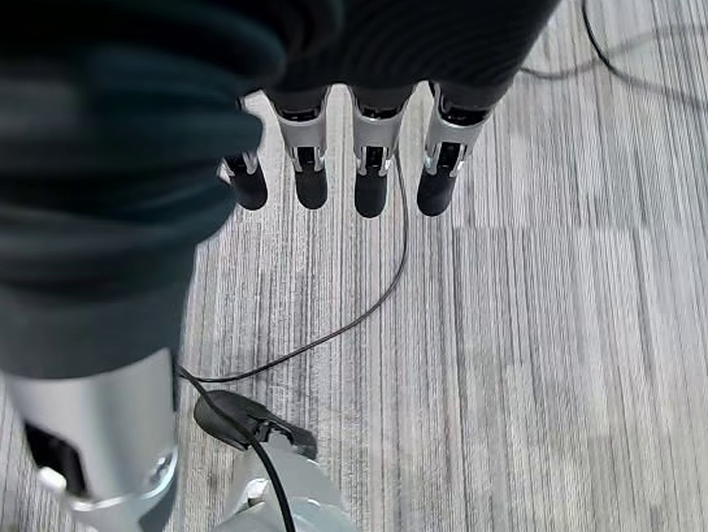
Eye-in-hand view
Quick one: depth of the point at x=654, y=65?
26.4 inches
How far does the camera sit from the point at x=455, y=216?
25.2 inches
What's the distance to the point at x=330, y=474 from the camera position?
21.9 inches
